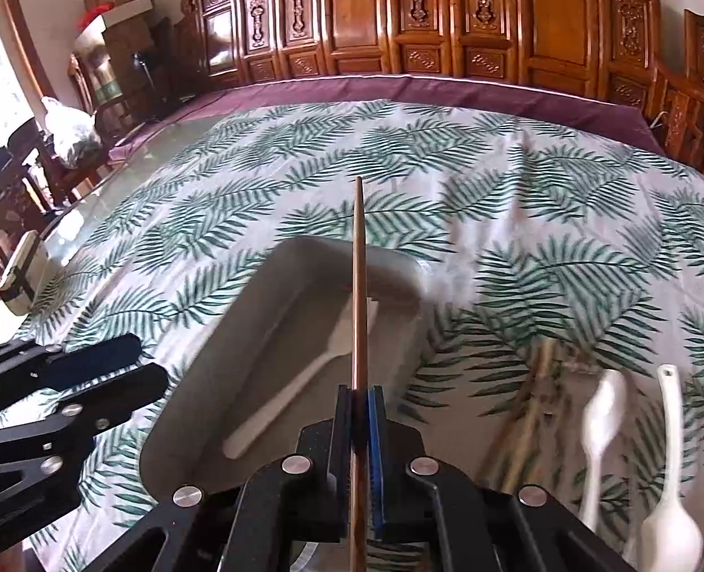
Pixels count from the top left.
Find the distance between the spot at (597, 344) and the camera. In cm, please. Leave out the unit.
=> 21.3
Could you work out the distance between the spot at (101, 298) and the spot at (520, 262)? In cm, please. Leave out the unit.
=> 46.9
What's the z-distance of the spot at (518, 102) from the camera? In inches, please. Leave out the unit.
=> 30.5
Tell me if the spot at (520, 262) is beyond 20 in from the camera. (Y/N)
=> N.
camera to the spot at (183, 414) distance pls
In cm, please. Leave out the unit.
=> 19.5
